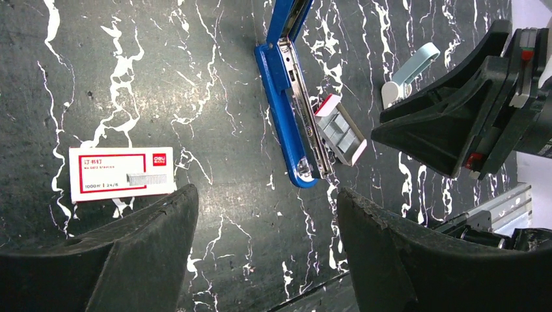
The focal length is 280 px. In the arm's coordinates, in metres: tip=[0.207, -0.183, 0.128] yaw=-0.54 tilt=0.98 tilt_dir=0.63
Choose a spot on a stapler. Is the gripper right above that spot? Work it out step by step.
Stapler: pixel (303, 149)
Going straight down, the gripper lands at: (200, 177)
Offset right in the picture ≈ 0.099 m
Offset up in the picture ≈ 0.027 m
Picture right, in the arm's axes = (cos(yaw), sin(yaw)) = (cos(-0.54), sin(-0.54)) = (0.858, -0.514)
Picture up, in the arm's axes = (-sin(yaw), cos(yaw)) = (0.514, 0.858)
Move = offset right * picture right + offset up * picture up = 0.099 * (0.858, -0.514) + 0.027 * (0.514, 0.858) = (0.099, -0.028) m
New position = tip + move = (0.207, -0.183) + (0.099, -0.028) = (0.306, -0.211) m
Length of the move = sqrt(0.099^2 + (-0.028)^2) = 0.103 m
Lined up (within 0.02 m)? 0.103 >= 0.02, so no
